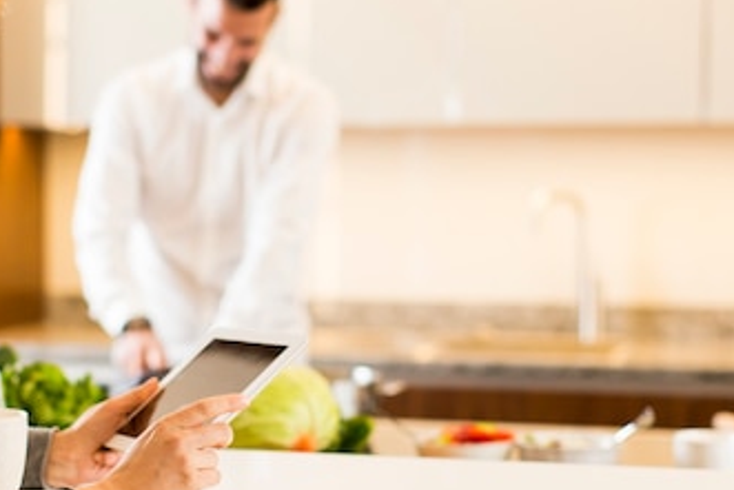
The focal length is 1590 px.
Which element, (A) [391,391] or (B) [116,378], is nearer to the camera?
(A) [391,391]

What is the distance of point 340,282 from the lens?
15.0 feet

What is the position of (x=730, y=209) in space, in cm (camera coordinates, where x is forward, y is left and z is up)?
(440, -98, 9)

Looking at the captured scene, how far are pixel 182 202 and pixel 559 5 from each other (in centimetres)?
108

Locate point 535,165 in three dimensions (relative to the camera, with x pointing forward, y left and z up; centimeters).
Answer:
(448, -47, 22)

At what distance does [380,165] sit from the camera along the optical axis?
4.57m

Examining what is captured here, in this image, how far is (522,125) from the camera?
14.0 ft

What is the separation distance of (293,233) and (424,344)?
0.84 m

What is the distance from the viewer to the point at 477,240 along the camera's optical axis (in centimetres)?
452

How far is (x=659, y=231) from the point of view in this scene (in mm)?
4438

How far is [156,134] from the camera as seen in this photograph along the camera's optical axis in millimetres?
3757

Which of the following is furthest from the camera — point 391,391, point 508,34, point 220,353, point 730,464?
point 508,34

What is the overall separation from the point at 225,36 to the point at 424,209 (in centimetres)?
129

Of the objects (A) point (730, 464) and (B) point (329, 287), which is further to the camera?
(B) point (329, 287)

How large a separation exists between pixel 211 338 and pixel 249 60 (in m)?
1.85

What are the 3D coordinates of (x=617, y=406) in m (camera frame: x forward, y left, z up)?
(3.75, -0.58, -0.38)

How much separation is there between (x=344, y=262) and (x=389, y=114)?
0.60m

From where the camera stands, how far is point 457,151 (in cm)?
452

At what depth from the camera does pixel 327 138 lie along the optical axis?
3734 mm

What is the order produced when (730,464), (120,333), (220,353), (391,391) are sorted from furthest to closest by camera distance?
(120,333) → (391,391) → (730,464) → (220,353)

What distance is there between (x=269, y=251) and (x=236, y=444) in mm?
1506

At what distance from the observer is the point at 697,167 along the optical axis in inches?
174

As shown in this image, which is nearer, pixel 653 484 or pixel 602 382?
pixel 653 484
